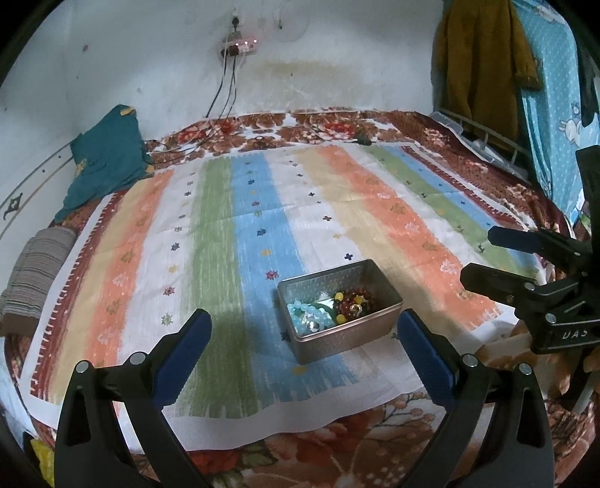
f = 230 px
Question: please estimate depth for point (341, 175)
Answer: Around 659mm

Question: In terms of distance to the camera, which is greater: point (402, 201) or point (419, 68)?
Answer: Point (419, 68)

Question: Please determine how far apart point (195, 428) and point (275, 345) are.
Answer: Around 157mm

Question: Give me the depth of point (484, 232).
Answer: Around 472mm

Question: Out of point (250, 109) and point (195, 428), which is closer in?
Answer: Point (195, 428)

Question: Tell me the distance between the camera and point (275, 345).
Answer: Around 290mm

